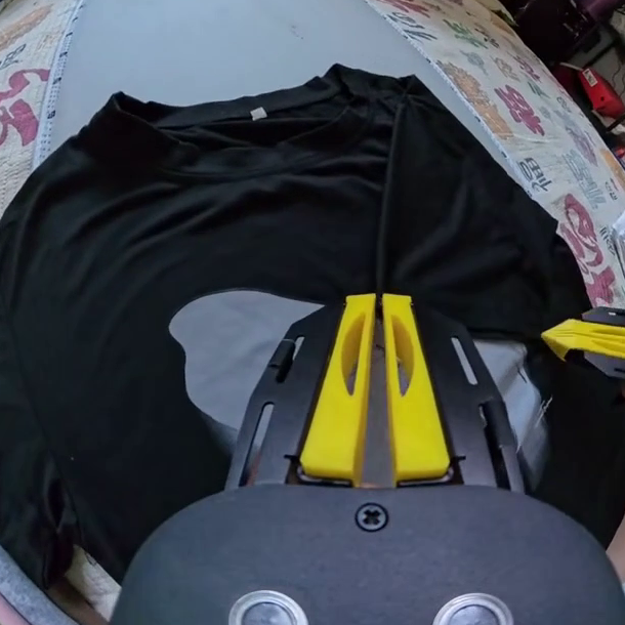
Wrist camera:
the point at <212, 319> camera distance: 18 centimeters
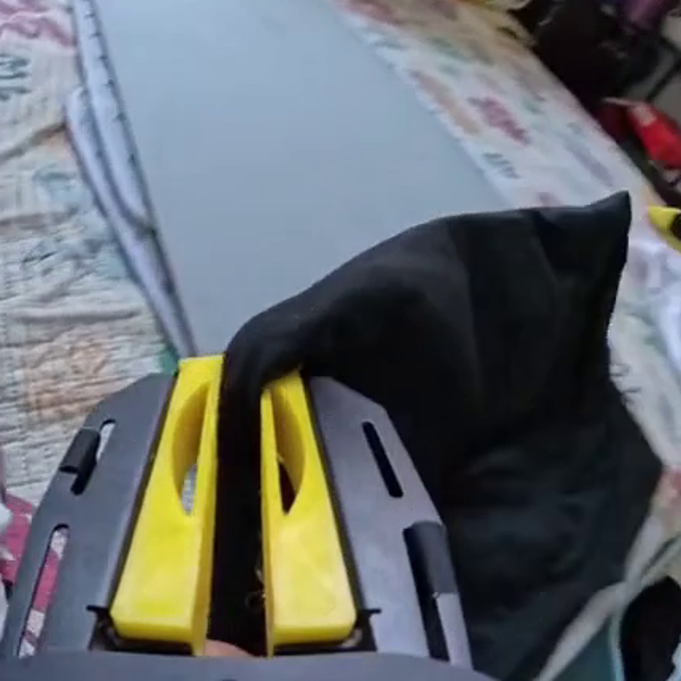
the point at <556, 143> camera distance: 98 centimeters
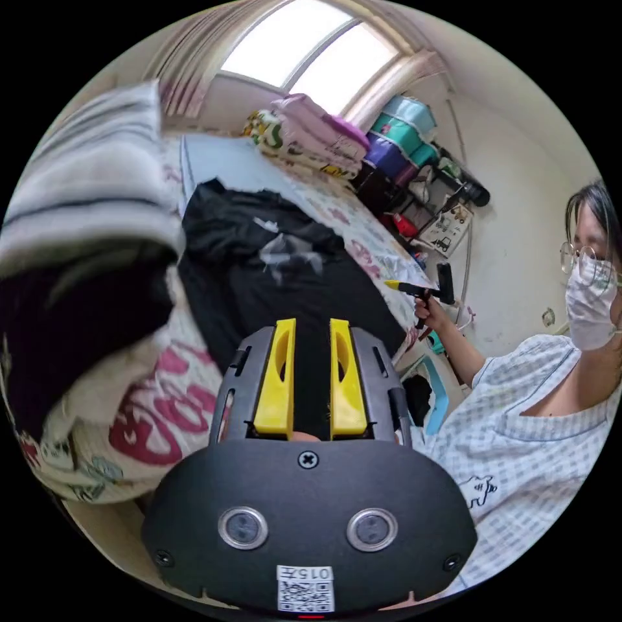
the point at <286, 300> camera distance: 40 centimeters
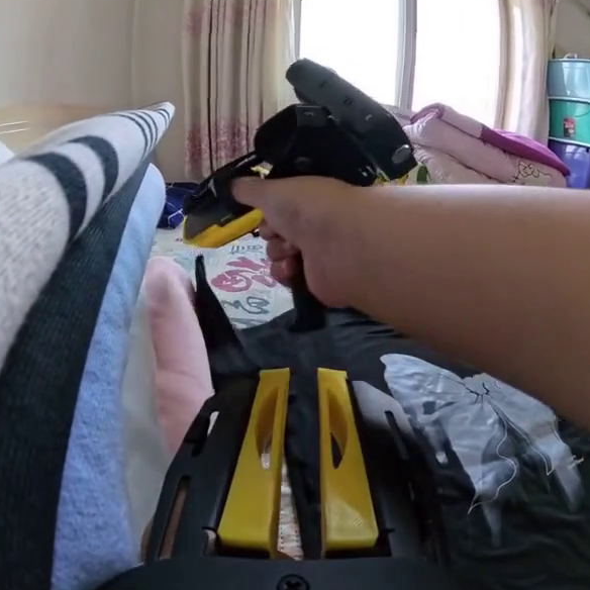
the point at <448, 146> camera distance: 116 centimeters
